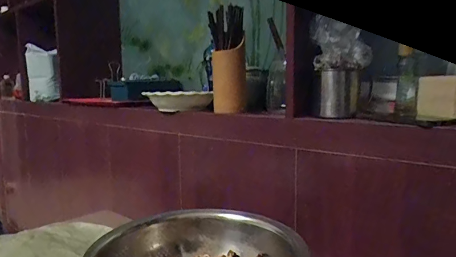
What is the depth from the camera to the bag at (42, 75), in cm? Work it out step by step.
Opposite edges: (30, 43), (37, 101)
Real size parallel to the image plane ≈ 28.1 cm
Size in the image = √((37 - 30)² + (101 - 43)²) = 58 px
Focal length ≈ 360 px
Distance from the camera = focal length · real size / size in the image = 360 · 28.1 / 58 = 174.4 cm
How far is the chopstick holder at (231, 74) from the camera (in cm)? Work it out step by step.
Opposite edges: (244, 36), (216, 113)
Real size parallel to the image plane ≈ 21.2 cm
Size in the image = √((244 - 216)² + (113 - 36)²) = 82 px
Distance from the camera = focal length · real size / size in the image = 360 · 21.2 / 82 = 93.1 cm
